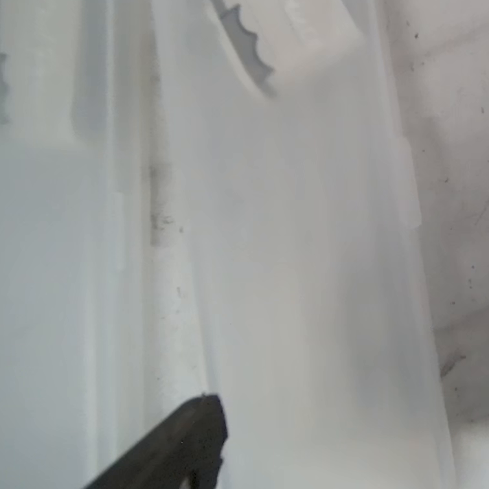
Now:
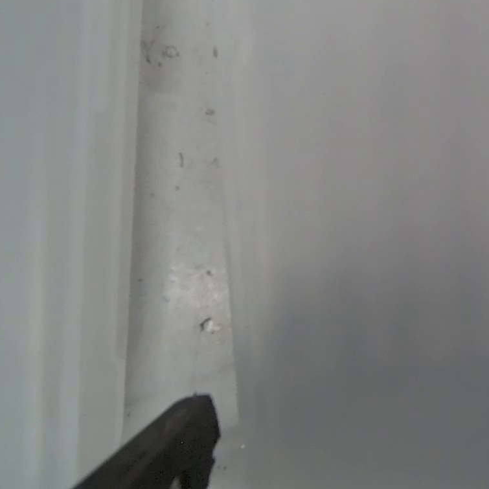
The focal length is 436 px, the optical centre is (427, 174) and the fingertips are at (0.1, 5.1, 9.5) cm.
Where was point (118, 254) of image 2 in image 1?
[142, 361]
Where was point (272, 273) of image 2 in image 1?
[232, 374]
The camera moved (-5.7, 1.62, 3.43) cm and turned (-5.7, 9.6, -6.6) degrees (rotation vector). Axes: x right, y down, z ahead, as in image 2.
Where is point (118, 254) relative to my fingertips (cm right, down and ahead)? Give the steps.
In image 1: (142, 361)
Lens distortion: small
Without the rotation = (142, 361) rotated by (5.7, -9.6, 6.6) degrees = (17, 292)
Parallax in x = 17 - 118 = -101 px
Pixels from centre = 17 - 427 = -410 px
Depth = (focal length * move right - pixels from centre * move ahead) / parallax = (436 * (-5.7) - (-410) * 3.43) / (-101) = (-2485.2 - (-1406.3)) / (-101) = -1078.9 / (-101) = 10.7 cm
Right of the camera: about -7.6 cm
Down from the camera: about 1.8 cm
Offset = (right, down, depth) - fingertips = (-7.6, 1.8, 10.7) - (0.1, 5.1, 9.5) = (-7.7, -3.3, 1.2) cm
Would the fingertips close on that exact spot? no
